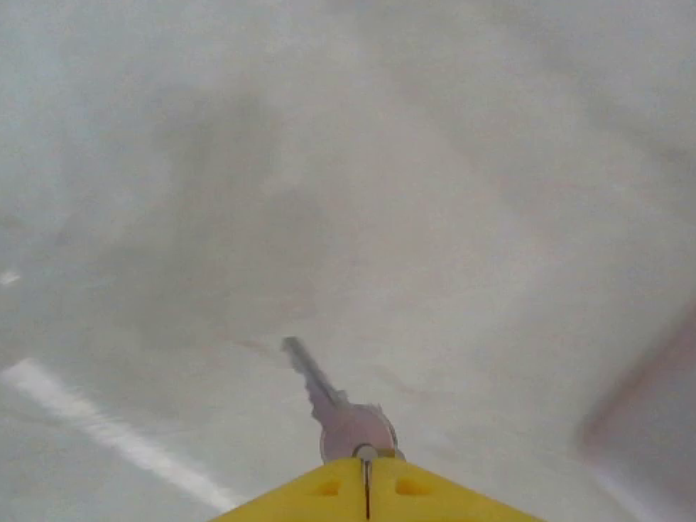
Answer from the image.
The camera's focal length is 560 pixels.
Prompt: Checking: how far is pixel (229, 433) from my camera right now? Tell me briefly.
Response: Close to 16.6 centimeters.

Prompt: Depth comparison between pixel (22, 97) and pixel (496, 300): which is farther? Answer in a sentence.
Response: The more distant is pixel (496, 300).

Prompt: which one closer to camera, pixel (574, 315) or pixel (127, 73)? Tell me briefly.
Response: Should be pixel (127, 73).

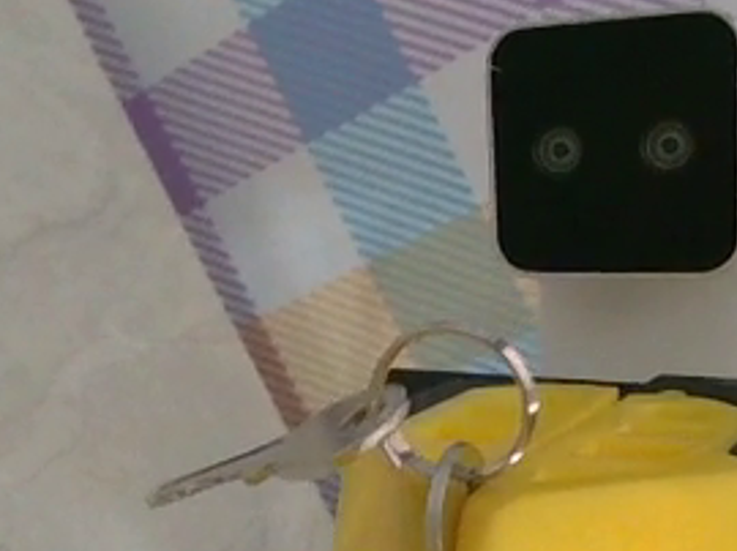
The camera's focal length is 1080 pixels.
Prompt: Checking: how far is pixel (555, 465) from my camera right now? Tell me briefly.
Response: Close to 10.4 centimeters.

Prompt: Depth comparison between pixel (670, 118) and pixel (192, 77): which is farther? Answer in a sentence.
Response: The more distant is pixel (192, 77).

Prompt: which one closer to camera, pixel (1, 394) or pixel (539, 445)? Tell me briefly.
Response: Should be pixel (539, 445).

